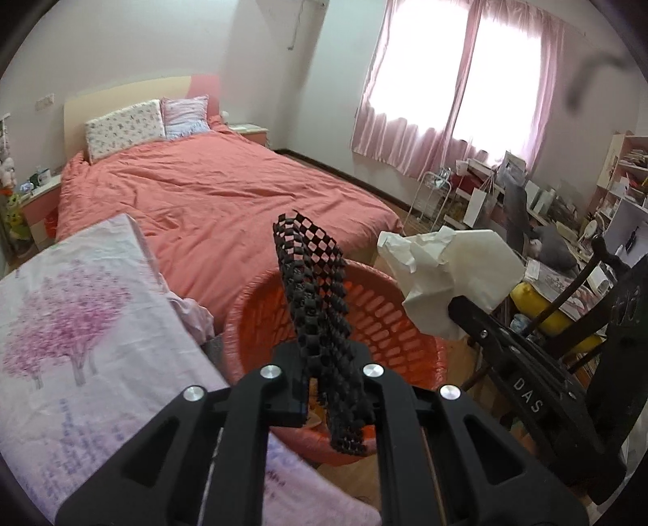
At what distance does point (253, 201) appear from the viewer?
3.090 ft

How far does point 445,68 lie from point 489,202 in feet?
3.980

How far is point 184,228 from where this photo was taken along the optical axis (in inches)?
28.51

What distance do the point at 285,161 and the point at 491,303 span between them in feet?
4.683

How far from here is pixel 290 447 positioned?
0.175 metres

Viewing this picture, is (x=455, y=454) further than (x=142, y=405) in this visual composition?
No

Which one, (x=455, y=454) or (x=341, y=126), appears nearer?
(x=455, y=454)

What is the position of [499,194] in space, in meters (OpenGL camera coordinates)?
(1.223, 0.490, -1.351)

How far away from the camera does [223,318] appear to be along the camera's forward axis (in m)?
0.546

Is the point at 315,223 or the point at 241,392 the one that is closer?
the point at 241,392

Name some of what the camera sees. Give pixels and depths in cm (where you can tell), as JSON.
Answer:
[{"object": "black mesh mat", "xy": [320, 299]}, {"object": "floral-print cloth", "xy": [81, 323]}, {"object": "orange plastic basket", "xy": [389, 319], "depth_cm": 36.9}, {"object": "salmon cover", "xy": [227, 190], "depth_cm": 97.8}, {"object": "tissue", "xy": [449, 275], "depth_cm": 14.1}]

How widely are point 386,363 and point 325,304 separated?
0.341 metres

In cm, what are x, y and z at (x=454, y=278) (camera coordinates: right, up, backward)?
(8.3, -0.9, -14.1)

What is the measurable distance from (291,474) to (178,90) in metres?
2.327

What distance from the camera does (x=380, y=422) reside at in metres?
0.062

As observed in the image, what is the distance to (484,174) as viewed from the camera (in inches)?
54.26

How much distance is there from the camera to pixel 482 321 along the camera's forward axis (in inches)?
4.97

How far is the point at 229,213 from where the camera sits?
843mm
